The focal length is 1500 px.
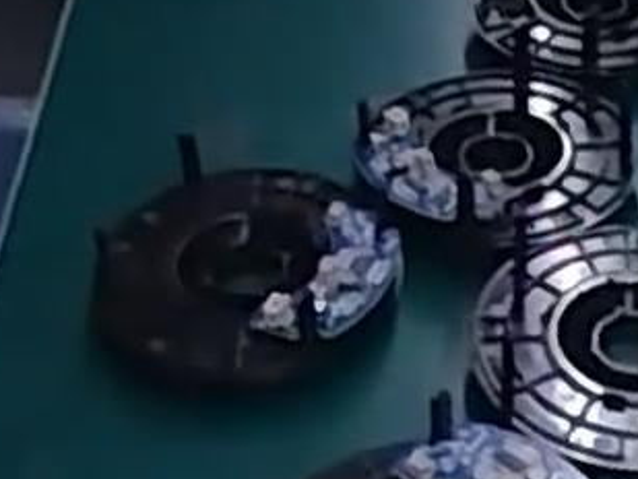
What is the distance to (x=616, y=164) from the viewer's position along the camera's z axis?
54.3 centimetres

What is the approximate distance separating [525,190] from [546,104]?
0.055m

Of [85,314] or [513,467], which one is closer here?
[513,467]

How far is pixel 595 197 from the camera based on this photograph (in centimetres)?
52.9

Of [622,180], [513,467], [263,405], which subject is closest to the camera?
[513,467]

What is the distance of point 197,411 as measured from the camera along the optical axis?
48.8 centimetres

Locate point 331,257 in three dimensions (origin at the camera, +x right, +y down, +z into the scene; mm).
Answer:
(4, 6, 502)

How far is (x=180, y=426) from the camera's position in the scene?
1.604 ft

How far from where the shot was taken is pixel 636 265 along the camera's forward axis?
0.501 meters

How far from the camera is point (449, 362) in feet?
1.607

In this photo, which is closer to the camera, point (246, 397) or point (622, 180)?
point (246, 397)

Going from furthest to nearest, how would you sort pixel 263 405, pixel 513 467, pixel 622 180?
pixel 622 180 > pixel 263 405 > pixel 513 467

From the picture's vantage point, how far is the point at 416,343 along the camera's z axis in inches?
19.44

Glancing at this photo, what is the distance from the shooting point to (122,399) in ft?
1.643

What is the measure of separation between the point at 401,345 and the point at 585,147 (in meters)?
0.111

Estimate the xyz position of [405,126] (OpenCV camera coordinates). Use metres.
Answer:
(0.032, -0.042, 0.559)

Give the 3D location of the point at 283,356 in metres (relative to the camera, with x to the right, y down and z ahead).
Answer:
(-0.011, 0.037, 0.482)

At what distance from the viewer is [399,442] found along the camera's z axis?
1.494 feet

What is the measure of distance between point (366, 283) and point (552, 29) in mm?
165

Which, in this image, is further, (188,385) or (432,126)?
(432,126)

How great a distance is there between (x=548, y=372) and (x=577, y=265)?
0.050m

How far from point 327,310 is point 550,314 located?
0.073 metres

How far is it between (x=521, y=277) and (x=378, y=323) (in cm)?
5.0
